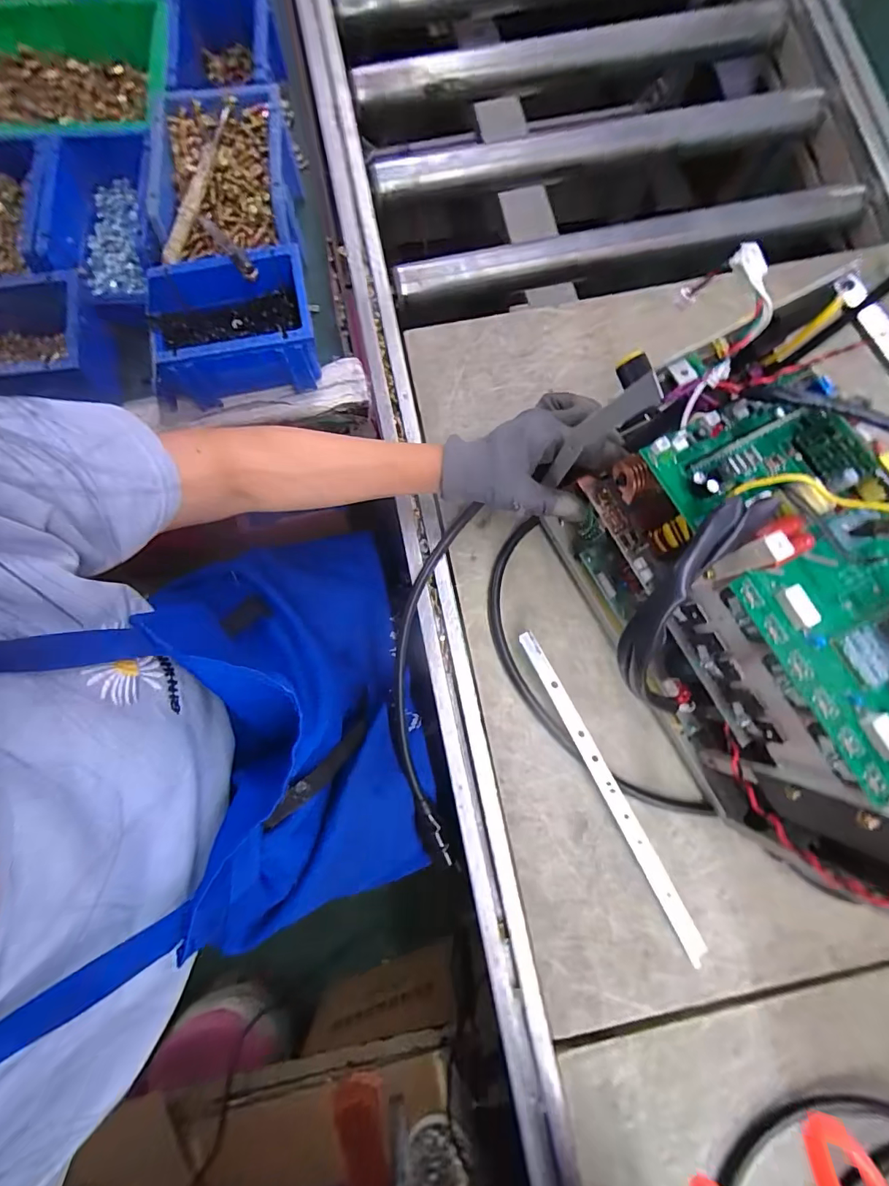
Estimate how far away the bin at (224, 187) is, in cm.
45.0
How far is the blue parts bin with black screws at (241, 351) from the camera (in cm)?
42.9
